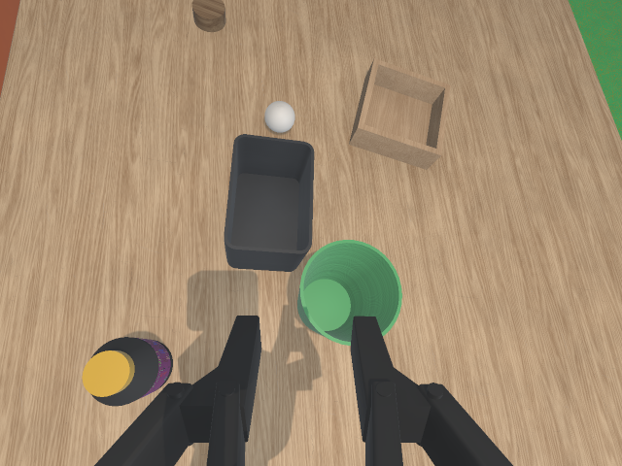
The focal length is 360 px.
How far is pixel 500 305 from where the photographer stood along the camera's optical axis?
0.447m

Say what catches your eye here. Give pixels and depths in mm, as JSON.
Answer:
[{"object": "bottle", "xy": [127, 370], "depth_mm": 252}, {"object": "cup", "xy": [348, 289], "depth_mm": 406}, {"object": "cylinder", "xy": [209, 15], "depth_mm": 474}, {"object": "tray", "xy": [401, 115], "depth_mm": 506}, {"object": "bin", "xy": [269, 203], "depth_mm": 428}, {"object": "ball", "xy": [279, 116], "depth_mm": 431}]

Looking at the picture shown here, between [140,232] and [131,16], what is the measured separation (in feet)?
0.994

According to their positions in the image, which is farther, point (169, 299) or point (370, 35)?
point (370, 35)

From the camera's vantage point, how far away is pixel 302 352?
1.267ft

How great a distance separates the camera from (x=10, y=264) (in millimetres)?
360

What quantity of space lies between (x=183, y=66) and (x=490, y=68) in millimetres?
465

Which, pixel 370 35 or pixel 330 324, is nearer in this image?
pixel 330 324

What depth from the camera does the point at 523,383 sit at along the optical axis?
1.384 ft

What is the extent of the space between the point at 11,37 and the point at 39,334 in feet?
3.522

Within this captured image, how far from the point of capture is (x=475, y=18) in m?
0.601

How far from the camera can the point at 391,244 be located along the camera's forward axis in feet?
1.460

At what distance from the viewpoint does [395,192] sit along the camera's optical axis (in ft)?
1.538

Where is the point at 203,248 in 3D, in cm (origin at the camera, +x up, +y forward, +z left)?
(-1.7, 40.1, 12.0)

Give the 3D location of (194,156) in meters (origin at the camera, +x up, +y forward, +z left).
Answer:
(0.092, 0.432, 0.139)

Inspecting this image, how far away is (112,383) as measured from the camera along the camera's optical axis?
248 millimetres

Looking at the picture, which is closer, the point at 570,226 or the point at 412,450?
the point at 412,450

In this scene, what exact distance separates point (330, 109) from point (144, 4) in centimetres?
28.8
